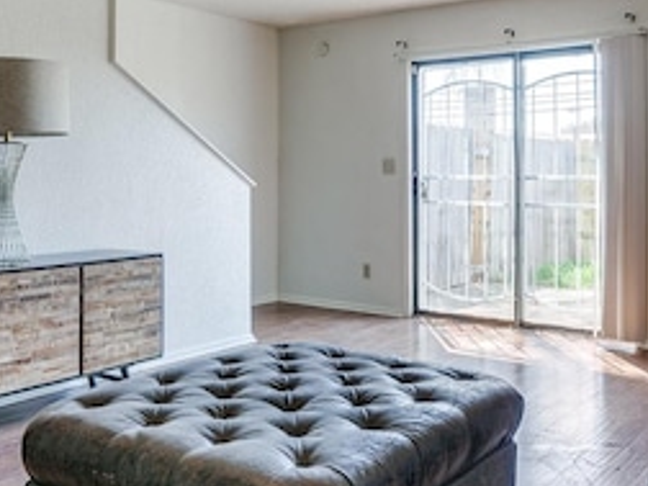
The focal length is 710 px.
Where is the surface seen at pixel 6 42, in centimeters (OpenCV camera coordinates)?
(-153, -101, 369)

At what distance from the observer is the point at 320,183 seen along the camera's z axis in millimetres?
6151

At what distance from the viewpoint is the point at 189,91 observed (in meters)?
5.68

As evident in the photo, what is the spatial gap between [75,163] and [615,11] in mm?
3439

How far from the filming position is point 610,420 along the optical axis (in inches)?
127

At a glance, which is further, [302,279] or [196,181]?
[302,279]

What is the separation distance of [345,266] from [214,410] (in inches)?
159

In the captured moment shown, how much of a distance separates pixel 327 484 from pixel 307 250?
4.76 meters

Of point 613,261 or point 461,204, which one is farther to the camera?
point 461,204

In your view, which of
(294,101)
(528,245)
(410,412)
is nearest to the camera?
(410,412)

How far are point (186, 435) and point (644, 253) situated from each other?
3581 millimetres

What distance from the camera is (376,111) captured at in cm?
571

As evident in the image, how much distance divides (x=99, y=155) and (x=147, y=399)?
222cm

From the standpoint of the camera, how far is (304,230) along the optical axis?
20.6 feet

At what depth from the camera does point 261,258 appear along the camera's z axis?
6361 mm

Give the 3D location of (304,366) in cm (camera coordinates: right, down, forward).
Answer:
(-4, 38, 239)

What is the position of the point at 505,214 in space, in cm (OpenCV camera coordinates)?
(138, -22, 523)

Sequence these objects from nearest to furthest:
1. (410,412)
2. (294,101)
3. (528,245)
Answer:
(410,412) < (528,245) < (294,101)

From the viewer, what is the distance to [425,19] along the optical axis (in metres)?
5.35

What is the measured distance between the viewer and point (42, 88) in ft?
10.5

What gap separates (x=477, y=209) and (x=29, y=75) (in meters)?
3.32

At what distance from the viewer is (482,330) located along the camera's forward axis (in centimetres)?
514

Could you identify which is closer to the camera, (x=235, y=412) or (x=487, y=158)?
(x=235, y=412)
